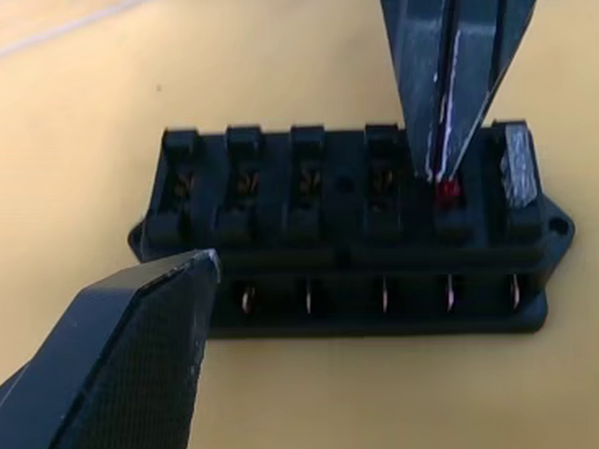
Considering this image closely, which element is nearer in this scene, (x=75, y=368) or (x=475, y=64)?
(x=75, y=368)

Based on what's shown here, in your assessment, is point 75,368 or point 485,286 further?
point 485,286

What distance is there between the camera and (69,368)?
0.219ft

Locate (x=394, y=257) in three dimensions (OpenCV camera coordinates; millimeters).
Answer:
(20, 7, 133)

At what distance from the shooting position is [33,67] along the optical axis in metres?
0.22

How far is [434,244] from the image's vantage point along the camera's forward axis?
5.15 inches

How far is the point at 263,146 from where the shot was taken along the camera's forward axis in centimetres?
14.7

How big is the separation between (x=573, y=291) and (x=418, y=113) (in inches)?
2.22

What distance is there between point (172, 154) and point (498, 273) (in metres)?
0.08

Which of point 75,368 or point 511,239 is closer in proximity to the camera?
point 75,368

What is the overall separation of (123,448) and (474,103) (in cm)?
9.2

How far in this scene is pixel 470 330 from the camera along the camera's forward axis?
0.466ft

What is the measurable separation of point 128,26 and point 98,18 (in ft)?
0.04

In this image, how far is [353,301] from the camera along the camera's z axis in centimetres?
14.6

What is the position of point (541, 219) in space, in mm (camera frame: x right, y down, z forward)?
(49, -1, 125)

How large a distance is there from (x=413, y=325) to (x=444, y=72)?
5.6 cm

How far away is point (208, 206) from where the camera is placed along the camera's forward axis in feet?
0.47

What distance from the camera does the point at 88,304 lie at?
0.250 ft

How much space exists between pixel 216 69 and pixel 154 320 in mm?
137

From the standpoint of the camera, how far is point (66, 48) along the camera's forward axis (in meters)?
0.22

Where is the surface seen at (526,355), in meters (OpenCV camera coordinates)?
(0.051, 0.029, 0.139)
